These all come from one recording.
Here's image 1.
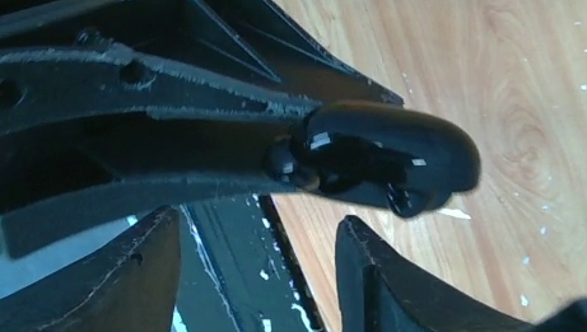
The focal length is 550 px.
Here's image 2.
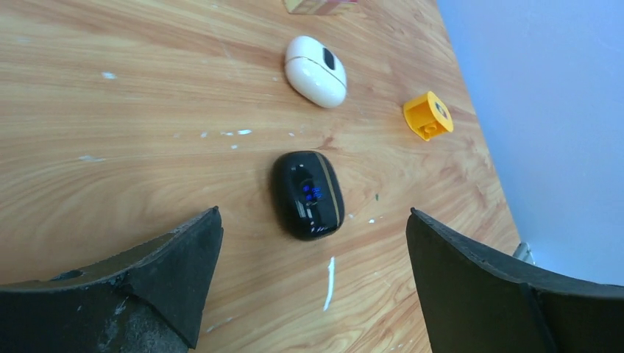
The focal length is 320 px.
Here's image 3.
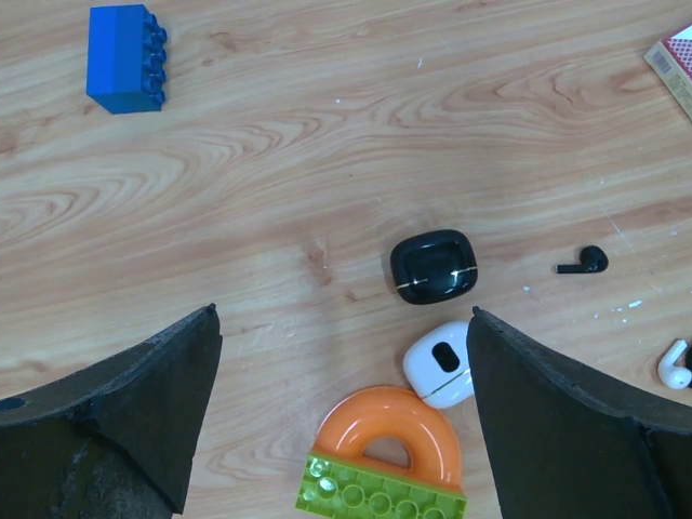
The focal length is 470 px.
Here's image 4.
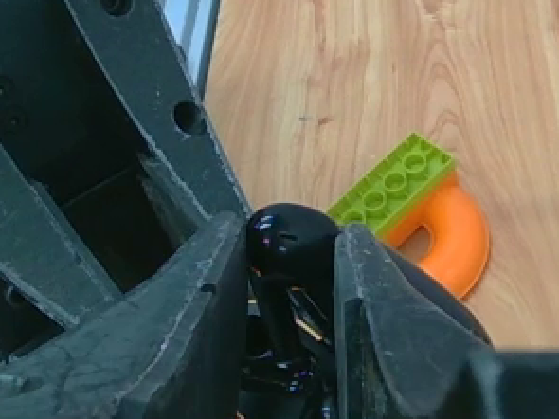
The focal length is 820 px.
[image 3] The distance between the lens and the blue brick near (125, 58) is 0.32 m.
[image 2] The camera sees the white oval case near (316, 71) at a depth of 0.22 m.
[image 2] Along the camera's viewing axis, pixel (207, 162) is 0.16 m out.
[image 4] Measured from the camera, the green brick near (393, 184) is 0.45 m away.
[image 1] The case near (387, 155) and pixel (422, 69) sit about 0.17 m from each other.
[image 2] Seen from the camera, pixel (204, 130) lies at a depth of 0.16 m.
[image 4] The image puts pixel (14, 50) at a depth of 0.19 m.
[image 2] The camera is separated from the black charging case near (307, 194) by 0.18 m.
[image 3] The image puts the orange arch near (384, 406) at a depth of 0.29 m.
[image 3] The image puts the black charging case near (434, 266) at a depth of 0.29 m.
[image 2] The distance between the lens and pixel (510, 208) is 0.65 m.
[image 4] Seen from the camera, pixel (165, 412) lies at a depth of 0.08 m.
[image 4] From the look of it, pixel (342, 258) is 0.12 m from the camera.
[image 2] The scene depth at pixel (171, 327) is 0.10 m.
